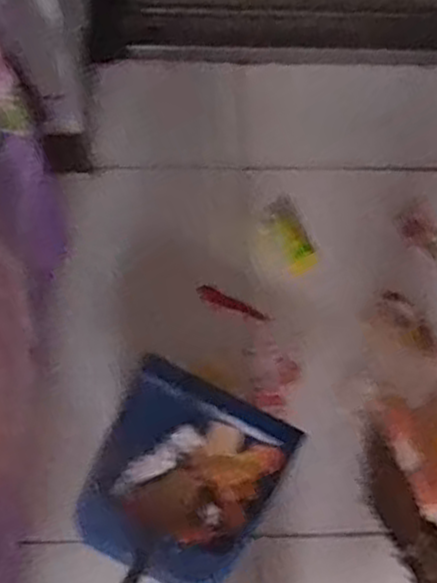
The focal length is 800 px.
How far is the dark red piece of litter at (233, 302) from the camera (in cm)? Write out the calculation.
Endpoints: (197, 287), (269, 322)
Real span ≈ 13.0 cm
Apparent span = sqrt((269 - 197)^2 + (322 - 287)^2) = 80 px
Distance = focal length * real span / apparent span = 800 * 13.0 / 80 = 130.0 cm
